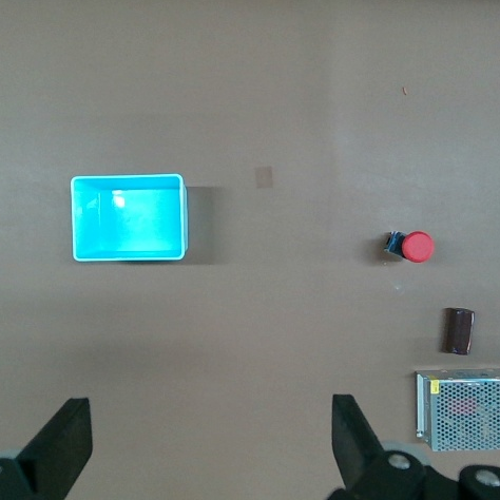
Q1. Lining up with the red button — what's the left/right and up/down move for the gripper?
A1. 22.9 cm to the right / 4.1 cm up.

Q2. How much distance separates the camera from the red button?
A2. 50.0 cm.

